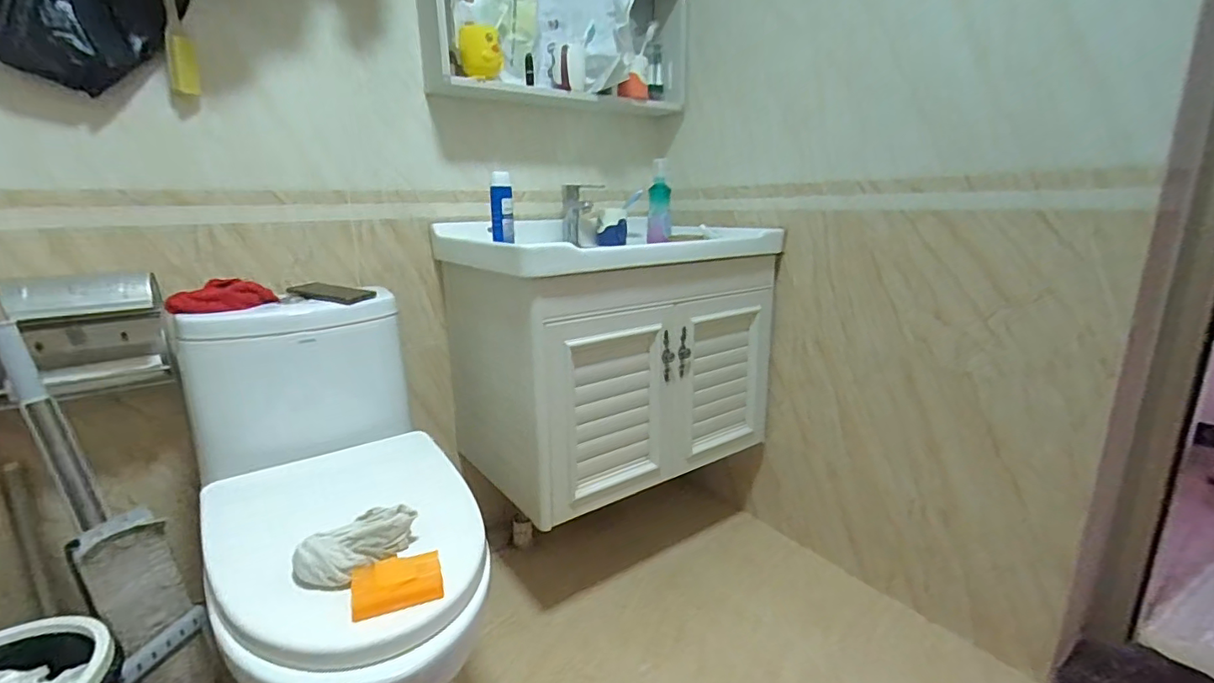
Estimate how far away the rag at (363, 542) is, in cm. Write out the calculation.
Endpoints: (292, 571), (418, 516)
Actual size ≈ 17.6 cm
Size in the image = sqrt((418 - 292)^2 + (571 - 516)^2) = 137 px
Focal length ≈ 530 px
Distance from the camera = focal length * actual size / size in the image = 530 * 17.6 / 137 = 68.1 cm
